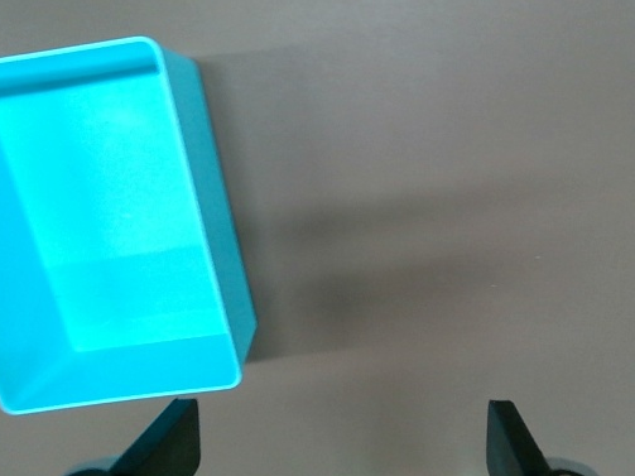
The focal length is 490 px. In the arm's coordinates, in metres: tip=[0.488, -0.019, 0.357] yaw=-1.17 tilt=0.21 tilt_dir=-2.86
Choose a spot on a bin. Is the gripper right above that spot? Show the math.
Bin: pixel (217, 215)
Spot straight below the gripper: (374, 184)
Offset right in the picture: about -0.150 m
Offset up in the picture: about -0.017 m
Picture right, in the arm's axes = (cos(yaw), sin(yaw)) = (cos(-1.17), sin(-1.17)) = (0.390, -0.921)
Picture up, in the arm's axes = (-sin(yaw), cos(yaw)) = (0.921, 0.390)
Move = offset right * picture right + offset up * picture up = -0.150 * (0.390, -0.921) + (-0.017) * (0.921, 0.390) = (-0.074, 0.132) m
Target = tip + move = (0.488, -0.019) + (-0.074, 0.132) = (0.414, 0.113) m
Distance to move = sqrt((-0.074)^2 + 0.132^2) = 0.151 m
Lined up (within 0.02 m)? 0.151 >= 0.02, so no
